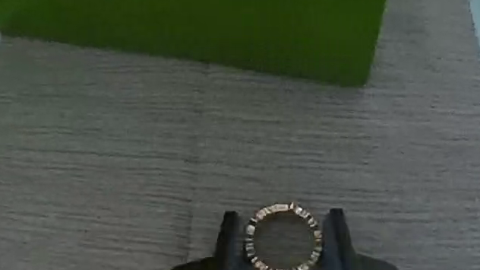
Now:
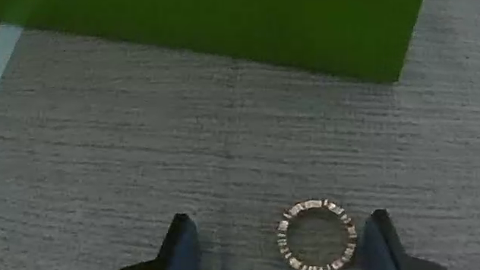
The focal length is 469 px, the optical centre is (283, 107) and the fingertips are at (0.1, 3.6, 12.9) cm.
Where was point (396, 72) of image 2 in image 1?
[364, 75]
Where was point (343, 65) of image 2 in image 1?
[312, 69]
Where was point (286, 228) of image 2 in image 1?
[252, 232]
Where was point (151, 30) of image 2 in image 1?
[122, 36]
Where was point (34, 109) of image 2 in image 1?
[10, 116]
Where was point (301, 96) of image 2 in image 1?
[269, 100]
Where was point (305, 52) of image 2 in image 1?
[272, 56]
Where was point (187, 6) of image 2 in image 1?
[153, 13]
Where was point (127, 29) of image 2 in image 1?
[100, 35]
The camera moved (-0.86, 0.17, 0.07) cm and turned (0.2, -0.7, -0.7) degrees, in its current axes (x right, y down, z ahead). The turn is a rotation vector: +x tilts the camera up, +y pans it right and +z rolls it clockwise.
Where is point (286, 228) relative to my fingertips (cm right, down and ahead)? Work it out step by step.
Same point in image 1: (252, 232)
Lens distortion: small
Corrected for the turn = (252, 232) rotated by (-0.2, 0.7, 0.7) degrees = (256, 233)
Parallax in x = 256 - 286 = -30 px
Pixels from centre = 256 - 283 = -27 px
Depth = (focal length * move right - pixels from centre * move ahead) / parallax = (469 * (-0.86) - (-27) * 0.07) / (-30) = (-403.34 - (-1.89)) / (-30) = -401.45 / (-30) = 13.4 cm
Right of the camera = (x - centre x) * depth / focal length = (286 - 283) * 13.4 / 469 = 0.1 cm
Down from the camera = (y - centre y) * depth / focal length = (228 - 107) * 13.4 / 469 = 3.5 cm
Offset = (right, down, depth) - fingertips = (0.1, 3.5, 13.4) - (0.1, 3.6, 12.9) = (0.0, -0.1, 0.5) cm
Between the fingers? yes
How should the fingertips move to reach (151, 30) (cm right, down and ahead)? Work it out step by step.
Same point in image 1: (122, 36)
Lens distortion: too large to triangulate
Estimated depth: about 15.3 cm
Right of the camera: about -4.5 cm
Down from the camera: about -2.6 cm
Offset = (right, down, depth) - fingertips = (-4.5, -2.6, 15.3) - (0.1, 3.6, 12.9) = (-4.6, -6.2, 2.4) cm
Between the fingers? no
